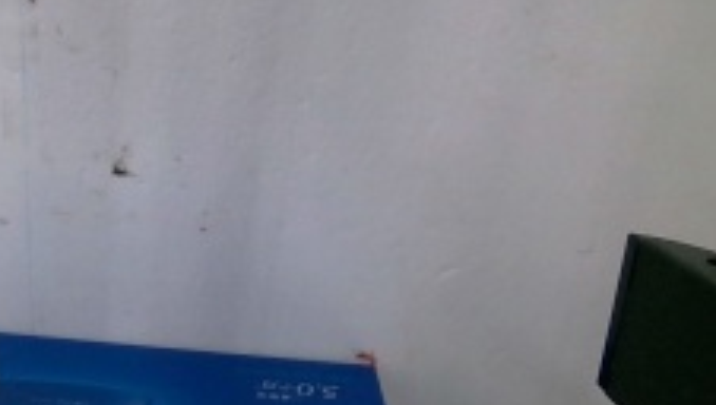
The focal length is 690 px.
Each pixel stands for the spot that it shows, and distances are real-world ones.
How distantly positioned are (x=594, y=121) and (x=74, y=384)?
0.761 feet

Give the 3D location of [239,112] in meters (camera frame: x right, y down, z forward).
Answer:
(-0.049, -0.037, 0.278)

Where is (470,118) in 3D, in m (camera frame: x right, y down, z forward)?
(0.043, -0.033, 0.290)

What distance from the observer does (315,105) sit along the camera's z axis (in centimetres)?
28.1

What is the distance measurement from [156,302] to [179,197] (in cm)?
4.9

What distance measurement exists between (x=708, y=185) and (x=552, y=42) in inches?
3.48

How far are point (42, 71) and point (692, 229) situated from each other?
275 mm

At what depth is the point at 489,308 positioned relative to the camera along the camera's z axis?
0.309 metres

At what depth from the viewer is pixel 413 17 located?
278 mm

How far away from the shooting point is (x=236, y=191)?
0.285 meters

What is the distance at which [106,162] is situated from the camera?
0.276 meters

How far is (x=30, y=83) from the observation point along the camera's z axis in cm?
26.5

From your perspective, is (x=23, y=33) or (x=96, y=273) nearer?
(x=23, y=33)

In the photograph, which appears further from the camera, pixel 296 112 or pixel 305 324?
pixel 305 324

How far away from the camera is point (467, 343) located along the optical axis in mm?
312

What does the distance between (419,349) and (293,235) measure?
77 millimetres

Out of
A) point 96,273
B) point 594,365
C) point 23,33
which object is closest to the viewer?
point 23,33

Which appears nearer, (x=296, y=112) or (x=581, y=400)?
(x=296, y=112)

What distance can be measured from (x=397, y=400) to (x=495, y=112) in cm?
13.3

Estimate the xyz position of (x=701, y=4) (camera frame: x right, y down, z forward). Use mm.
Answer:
(127, -74, 291)

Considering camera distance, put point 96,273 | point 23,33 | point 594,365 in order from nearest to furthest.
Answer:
point 23,33, point 96,273, point 594,365

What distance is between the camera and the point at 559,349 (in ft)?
1.042

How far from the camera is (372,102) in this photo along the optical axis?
0.284 metres
